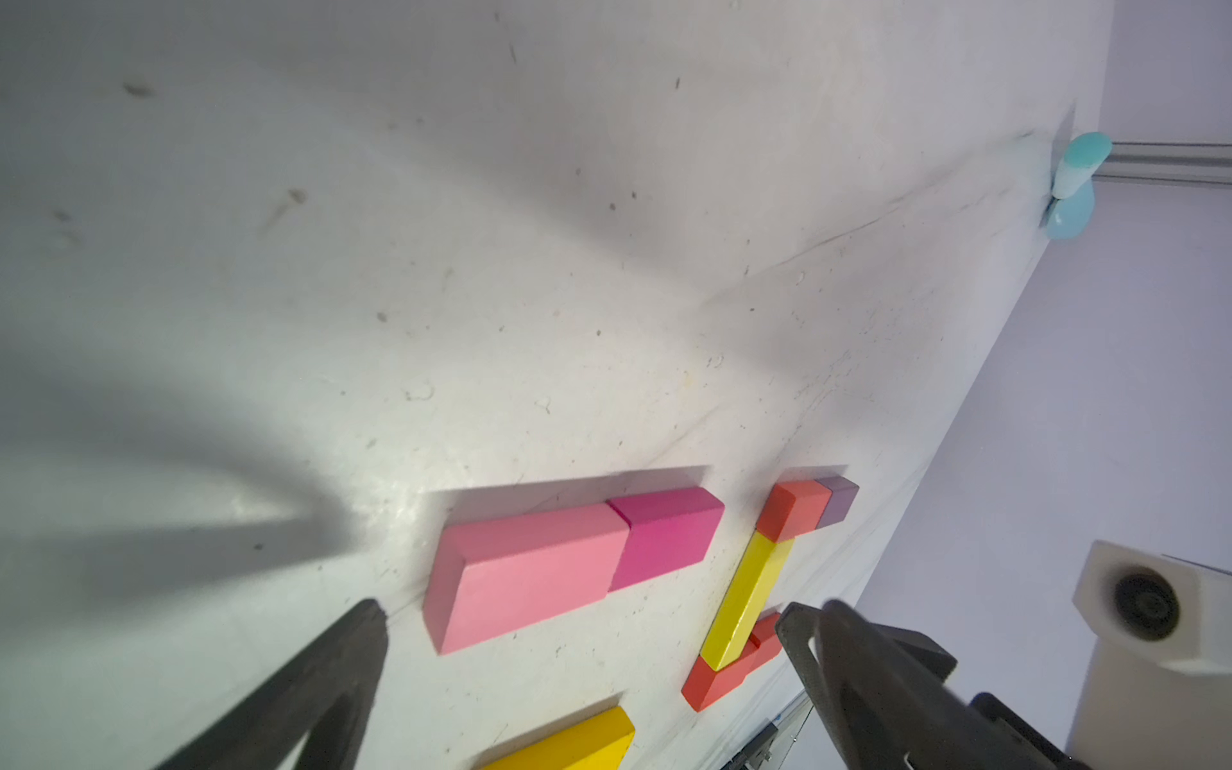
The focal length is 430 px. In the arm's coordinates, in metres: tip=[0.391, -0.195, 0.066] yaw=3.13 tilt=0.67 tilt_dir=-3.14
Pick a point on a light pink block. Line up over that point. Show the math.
Light pink block: pixel (528, 568)
Spot straight below the gripper: (508, 503)
Error right in the picture ≈ -0.002 m
Error up in the picture ≈ -0.011 m
Picture right, in the arm's axes = (cos(yaw), sin(yaw)) = (cos(3.13), sin(3.13)) = (-1.000, 0.012)
Picture up, in the arm's axes = (-sin(yaw), cos(yaw)) = (-0.012, -1.000)
Move = error right × picture right + error up × picture up = -0.002 × (-1.000, 0.012) + (-0.011) × (-0.012, -1.000) = (0.002, 0.011) m
New position = tip + move = (0.391, -0.195) + (0.002, 0.011) = (0.393, -0.184) m
Distance to move = √(0.002² + 0.011²) = 0.011 m
Lined up to begin with (within 0.02 m)? 0.011 < 0.02, so yes
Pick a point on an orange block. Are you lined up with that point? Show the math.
Orange block: pixel (797, 501)
Spot straight below the gripper: (508, 503)
Error right in the picture ≈ 0.167 m
Error up in the picture ≈ -0.082 m
Picture right, in the arm's axes = (cos(yaw), sin(yaw)) = (cos(3.13), sin(3.13)) = (-1.000, 0.012)
Picture up, in the arm's axes = (-sin(yaw), cos(yaw)) = (-0.012, -1.000)
Move = error right × picture right + error up × picture up = 0.167 × (-1.000, 0.012) + (-0.082) × (-0.012, -1.000) = (-0.166, 0.084) m
New position = tip + move = (0.391, -0.195) + (-0.166, 0.084) = (0.225, -0.111) m
Distance to move = √((-0.166)² + 0.084²) = 0.186 m
Lined up (within 0.02 m)? 0.186 ≥ 0.02, so no
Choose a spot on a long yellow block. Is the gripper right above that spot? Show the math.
Long yellow block: pixel (763, 559)
Spot straight below the gripper: (508, 503)
Error right in the picture ≈ 0.149 m
Error up in the picture ≈ -0.117 m
Picture right, in the arm's axes = (cos(yaw), sin(yaw)) = (cos(3.13), sin(3.13)) = (-1.000, 0.012)
Picture up, in the arm's axes = (-sin(yaw), cos(yaw)) = (-0.012, -1.000)
Move = error right × picture right + error up × picture up = 0.149 × (-1.000, 0.012) + (-0.117) × (-0.012, -1.000) = (-0.148, 0.119) m
New position = tip + move = (0.391, -0.195) + (-0.148, 0.119) = (0.243, -0.076) m
Distance to move = √((-0.148)² + 0.119²) = 0.190 m
Lined up (within 0.02 m)? 0.190 ≥ 0.02, so no
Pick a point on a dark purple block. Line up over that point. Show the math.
Dark purple block: pixel (840, 487)
Spot straight below the gripper: (508, 503)
Error right in the picture ≈ 0.238 m
Error up in the picture ≈ -0.111 m (measured in the arm's xy plane; from this camera angle, the point appears above the landing spot)
Picture right, in the arm's axes = (cos(yaw), sin(yaw)) = (cos(3.13), sin(3.13)) = (-1.000, 0.012)
Picture up, in the arm's axes = (-sin(yaw), cos(yaw)) = (-0.012, -1.000)
Move = error right × picture right + error up × picture up = 0.238 × (-1.000, 0.012) + (-0.111) × (-0.012, -1.000) = (-0.237, 0.114) m
New position = tip + move = (0.391, -0.195) + (-0.237, 0.114) = (0.154, -0.081) m
Distance to move = √((-0.237)² + 0.114²) = 0.263 m
Lined up to begin with (within 0.02 m)? 0.263 ≥ 0.02, so no
